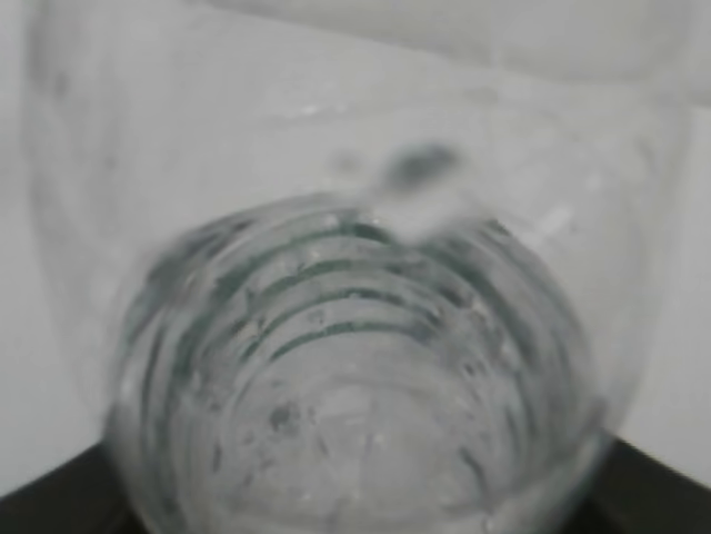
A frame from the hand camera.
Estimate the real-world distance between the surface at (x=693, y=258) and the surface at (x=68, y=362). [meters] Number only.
0.271
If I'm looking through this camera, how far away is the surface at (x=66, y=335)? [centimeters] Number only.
20.8
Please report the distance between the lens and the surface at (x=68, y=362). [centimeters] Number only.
19.8
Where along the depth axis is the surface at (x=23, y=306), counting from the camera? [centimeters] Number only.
21.6
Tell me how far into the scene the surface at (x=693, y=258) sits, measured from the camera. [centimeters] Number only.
25.8
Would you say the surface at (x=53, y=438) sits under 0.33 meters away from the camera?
yes
